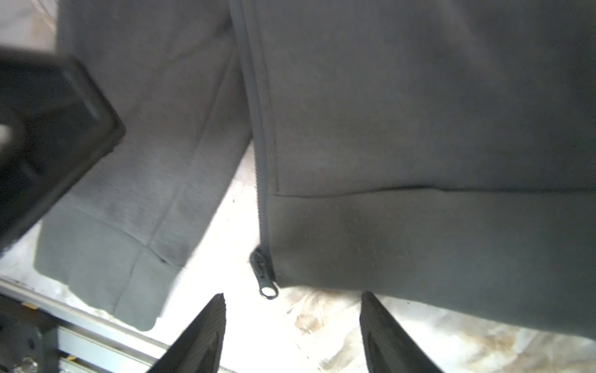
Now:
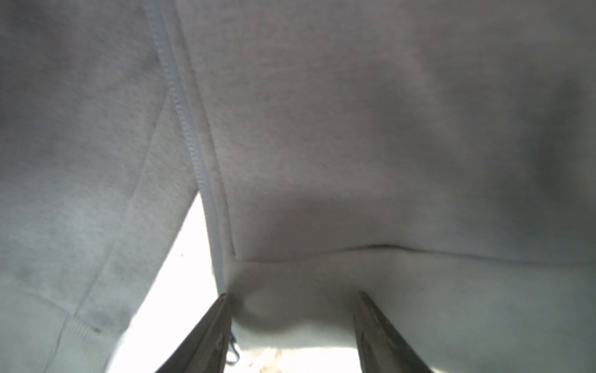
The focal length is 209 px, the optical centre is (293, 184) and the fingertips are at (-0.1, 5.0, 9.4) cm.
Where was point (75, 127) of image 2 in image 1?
[159, 88]
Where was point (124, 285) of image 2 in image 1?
[186, 222]
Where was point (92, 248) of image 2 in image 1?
[163, 190]
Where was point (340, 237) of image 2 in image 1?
[378, 176]
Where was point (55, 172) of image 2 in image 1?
[139, 126]
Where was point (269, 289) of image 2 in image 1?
[308, 224]
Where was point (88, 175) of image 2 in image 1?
[165, 128]
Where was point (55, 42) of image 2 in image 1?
[150, 21]
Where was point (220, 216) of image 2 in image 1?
[268, 153]
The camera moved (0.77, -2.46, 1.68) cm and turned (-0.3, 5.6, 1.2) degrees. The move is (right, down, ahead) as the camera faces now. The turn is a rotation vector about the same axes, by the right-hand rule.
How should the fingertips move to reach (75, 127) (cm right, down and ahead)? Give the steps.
In image 1: (159, 88)
Lens distortion: small
With the camera's turn undone = (159, 88) rotated by (0.3, -5.6, -1.2) degrees = (126, 83)
Shift in x = 126 - 75 = 51 px
Pixels from centre = 126 - 293 = -167 px
Depth = (focal length × move right - pixels from centre × move ahead) / shift = (209 × 0.77 - (-167) × 1.68) / 51 = (160.93 - (-280.56)) / 51 = 441.49 / 51 = 8.7 cm
Right of the camera ≈ -9.1 cm
Down from the camera ≈ -2.2 cm
Offset = (right, down, depth) - fingertips = (-9.1, -2.2, 8.7) - (-0.1, 5.0, 9.4) = (-9.0, -7.2, -0.7) cm
Is that point where the fingertips would close? no
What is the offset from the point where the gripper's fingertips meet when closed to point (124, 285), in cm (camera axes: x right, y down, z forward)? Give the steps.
In image 1: (186, 222)
Lens distortion: small
With the camera's turn undone = (186, 222) rotated by (0.3, -5.6, -1.2) degrees = (160, 226)
Shift in y = 226 - 285 = -59 px
Pixels from centre = 226 - 184 = 42 px
Depth = (focal length × move down - pixels from centre × move ahead) / shift = (209 × (-2.46) - 42 × 1.68) / (-59) = (-514.14 - 70.56) / (-59) = -584.7 / (-59) = 9.9 cm
Right of the camera ≈ -8.0 cm
Down from the camera ≈ 4.5 cm
Offset = (right, down, depth) - fingertips = (-8.0, 4.5, 9.9) - (-0.1, 5.0, 9.4) = (-7.9, -0.5, 0.5) cm
Is that point where the fingertips would close? no
